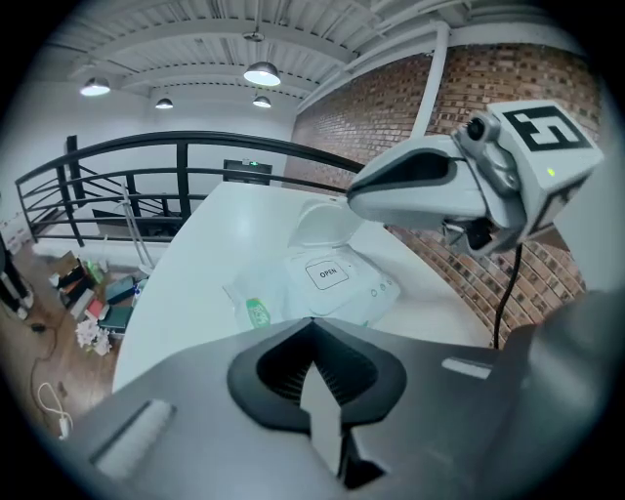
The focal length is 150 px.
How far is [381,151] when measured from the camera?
1246 millimetres

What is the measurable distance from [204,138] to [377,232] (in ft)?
3.368

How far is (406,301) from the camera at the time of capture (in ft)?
0.760

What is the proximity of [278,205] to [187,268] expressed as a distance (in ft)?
1.102

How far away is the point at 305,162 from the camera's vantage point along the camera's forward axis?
317.2 cm

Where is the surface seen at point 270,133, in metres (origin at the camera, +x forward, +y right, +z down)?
(4.130, -1.418, -3.817)

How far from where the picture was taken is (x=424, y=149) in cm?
10.2

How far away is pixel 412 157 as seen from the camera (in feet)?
0.355

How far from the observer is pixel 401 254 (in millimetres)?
379

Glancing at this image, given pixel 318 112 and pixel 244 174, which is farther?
pixel 318 112

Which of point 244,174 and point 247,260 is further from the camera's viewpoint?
point 244,174

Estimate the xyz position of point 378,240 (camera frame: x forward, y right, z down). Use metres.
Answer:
(0.414, 0.195, -0.019)

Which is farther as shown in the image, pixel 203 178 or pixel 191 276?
pixel 203 178

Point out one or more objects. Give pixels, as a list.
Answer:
- wet wipes pack (327,282)

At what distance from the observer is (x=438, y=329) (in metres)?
0.187

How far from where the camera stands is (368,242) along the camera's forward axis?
1.277 ft

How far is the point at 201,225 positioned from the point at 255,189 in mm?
333

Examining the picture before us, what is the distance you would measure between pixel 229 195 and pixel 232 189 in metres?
0.071
